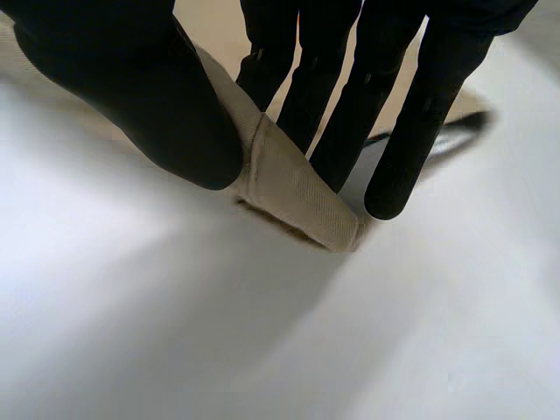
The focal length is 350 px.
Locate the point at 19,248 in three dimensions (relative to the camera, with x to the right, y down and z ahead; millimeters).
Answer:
(-129, 21, 172)

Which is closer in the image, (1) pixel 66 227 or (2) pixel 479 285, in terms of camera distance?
(1) pixel 66 227

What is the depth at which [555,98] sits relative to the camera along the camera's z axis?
517mm

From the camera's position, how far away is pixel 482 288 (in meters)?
0.25

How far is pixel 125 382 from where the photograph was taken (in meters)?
0.16

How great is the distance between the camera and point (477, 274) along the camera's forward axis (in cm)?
25.8

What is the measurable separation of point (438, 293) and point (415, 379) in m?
0.06

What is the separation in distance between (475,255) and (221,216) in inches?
7.86

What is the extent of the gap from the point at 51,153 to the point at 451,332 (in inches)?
10.68

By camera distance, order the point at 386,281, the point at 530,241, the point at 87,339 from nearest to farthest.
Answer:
the point at 87,339 → the point at 386,281 → the point at 530,241

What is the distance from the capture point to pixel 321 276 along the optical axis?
0.702 feet

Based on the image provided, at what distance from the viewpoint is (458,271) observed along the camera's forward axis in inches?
9.97

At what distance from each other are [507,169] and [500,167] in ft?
0.04

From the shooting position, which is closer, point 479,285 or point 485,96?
point 479,285

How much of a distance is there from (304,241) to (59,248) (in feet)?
0.45

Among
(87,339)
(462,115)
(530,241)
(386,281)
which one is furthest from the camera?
(462,115)

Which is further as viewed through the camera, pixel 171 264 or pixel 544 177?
pixel 544 177

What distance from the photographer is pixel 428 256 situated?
9.89 inches

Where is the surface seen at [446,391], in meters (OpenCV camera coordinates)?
(0.101, 0.110, 0.204)

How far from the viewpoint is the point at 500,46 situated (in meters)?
0.57

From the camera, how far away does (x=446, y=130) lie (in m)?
0.35

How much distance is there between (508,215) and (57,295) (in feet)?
1.15

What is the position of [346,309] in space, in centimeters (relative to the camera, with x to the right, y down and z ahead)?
(4.2, 6.2, 20.8)
